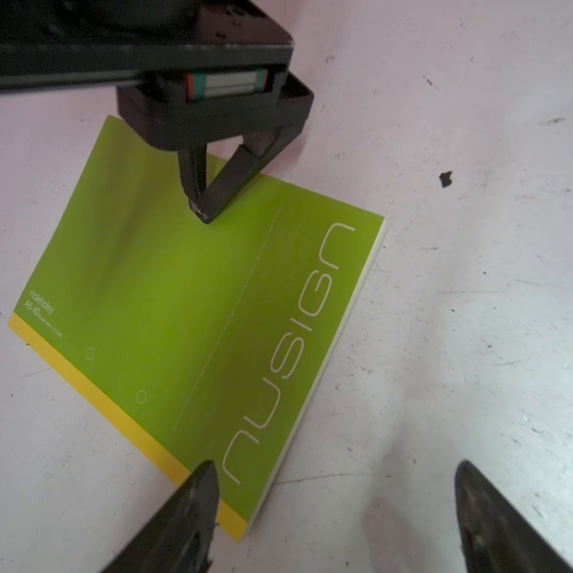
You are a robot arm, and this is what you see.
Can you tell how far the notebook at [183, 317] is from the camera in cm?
Roughly 18.1cm
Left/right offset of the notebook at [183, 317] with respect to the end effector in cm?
Left 8.1cm
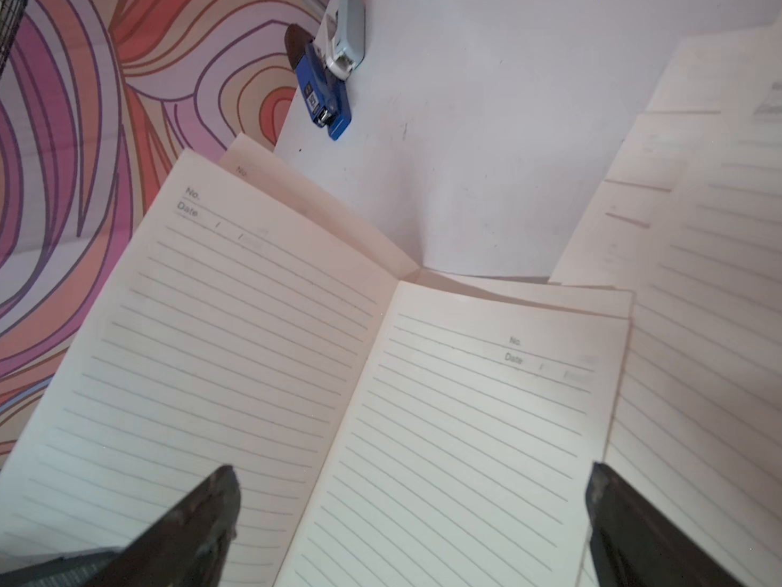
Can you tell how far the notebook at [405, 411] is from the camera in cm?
Roughly 22.8cm
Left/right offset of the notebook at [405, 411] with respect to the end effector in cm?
Left 0.8cm
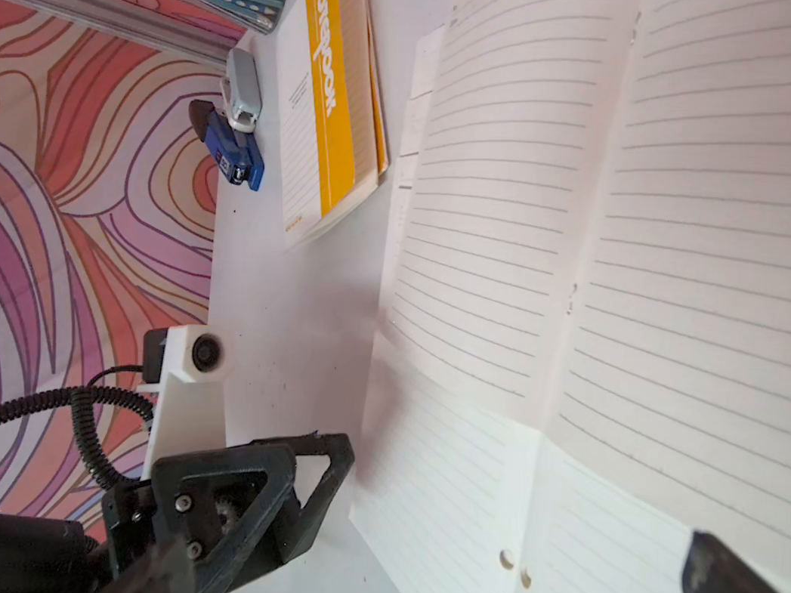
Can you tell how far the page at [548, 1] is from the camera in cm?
Roughly 24.3cm
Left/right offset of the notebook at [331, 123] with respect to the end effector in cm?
Left 8.9cm
